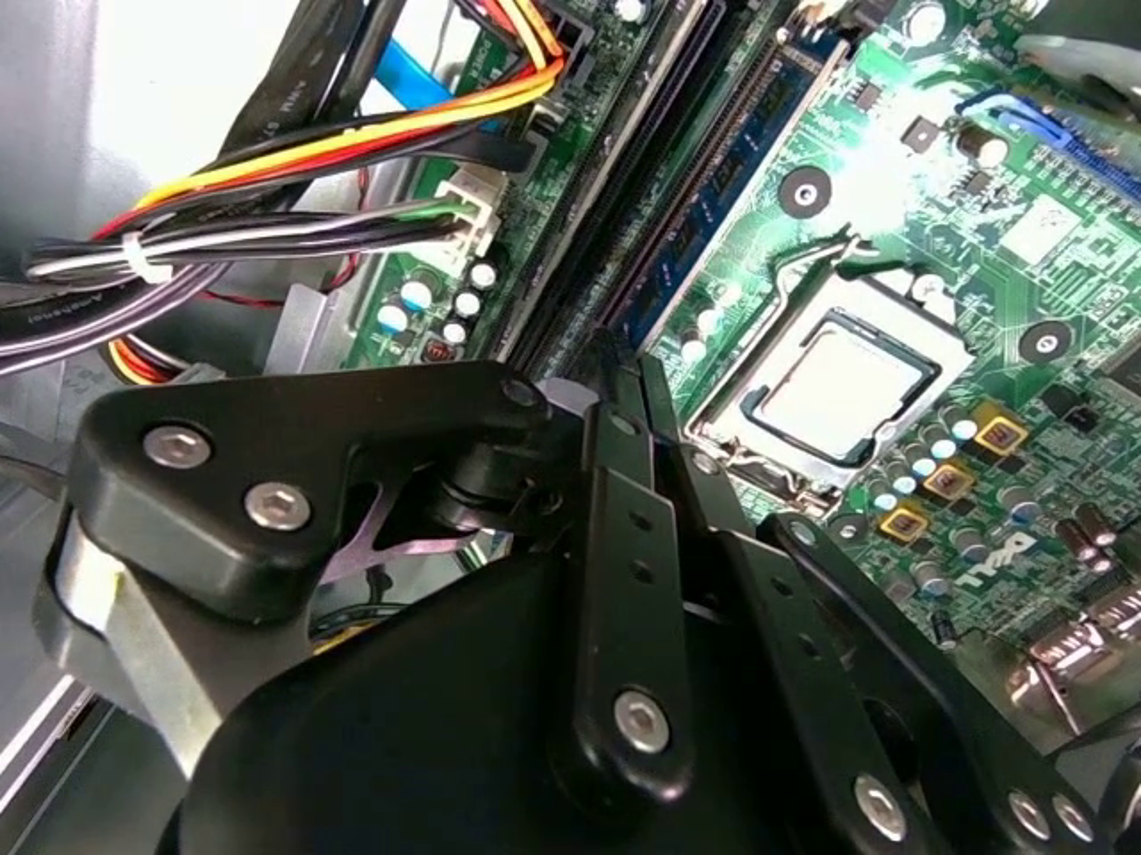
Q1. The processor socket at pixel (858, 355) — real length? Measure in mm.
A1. About 70 millimetres

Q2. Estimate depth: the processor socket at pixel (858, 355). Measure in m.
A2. About 0.178 metres

